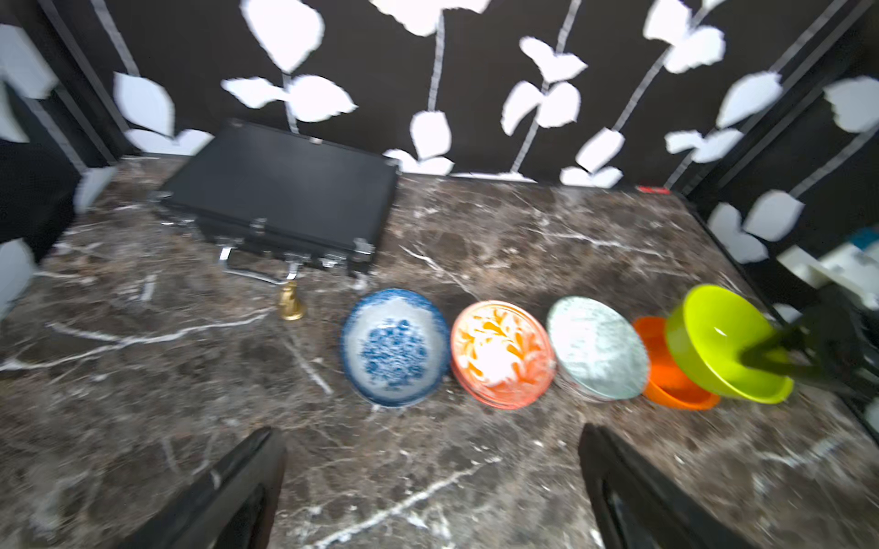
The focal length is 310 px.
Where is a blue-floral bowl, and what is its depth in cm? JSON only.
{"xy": [395, 332], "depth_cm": 37.5}
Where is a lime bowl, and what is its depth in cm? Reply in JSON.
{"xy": [715, 325], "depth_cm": 34.9}
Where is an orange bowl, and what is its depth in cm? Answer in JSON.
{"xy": [501, 349], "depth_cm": 39.0}
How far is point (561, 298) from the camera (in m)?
0.491
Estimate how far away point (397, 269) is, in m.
0.471
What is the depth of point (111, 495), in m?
0.276
